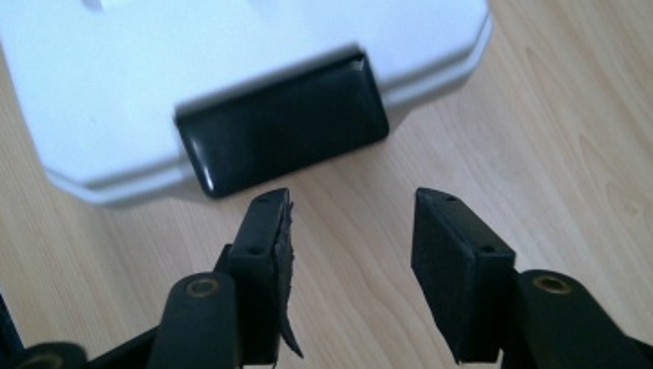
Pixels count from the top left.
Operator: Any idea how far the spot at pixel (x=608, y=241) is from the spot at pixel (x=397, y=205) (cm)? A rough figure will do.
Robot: 15 centimeters
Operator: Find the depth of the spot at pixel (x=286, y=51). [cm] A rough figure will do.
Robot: 14 centimeters
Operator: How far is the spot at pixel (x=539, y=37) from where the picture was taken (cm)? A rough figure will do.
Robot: 29 centimeters
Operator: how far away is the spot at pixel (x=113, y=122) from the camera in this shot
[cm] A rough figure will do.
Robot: 13 centimeters
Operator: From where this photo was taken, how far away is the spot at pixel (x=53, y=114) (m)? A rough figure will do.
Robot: 0.13 meters
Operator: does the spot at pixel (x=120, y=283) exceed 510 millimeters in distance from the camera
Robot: Nope
